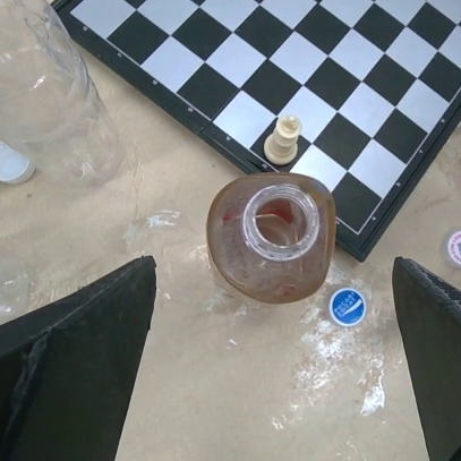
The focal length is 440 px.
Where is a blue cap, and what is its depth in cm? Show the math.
Location: (347, 307)
Edges: (347, 288), (347, 326)
Size in pixels = 326 - 288 = 38 px
Real size ≈ 2.8 cm
Distance from the camera = focal length · real size / size in pixels = 440 · 2.8 / 38 = 32.4 cm
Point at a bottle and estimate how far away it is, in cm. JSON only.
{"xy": [11, 67], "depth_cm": 19.2}
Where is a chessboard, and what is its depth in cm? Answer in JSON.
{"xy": [369, 27], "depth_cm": 38.1}
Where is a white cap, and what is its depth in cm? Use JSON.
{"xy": [9, 167], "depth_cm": 31.9}
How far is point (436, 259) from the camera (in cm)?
36.5
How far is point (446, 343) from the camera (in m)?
0.096
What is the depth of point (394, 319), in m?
0.349
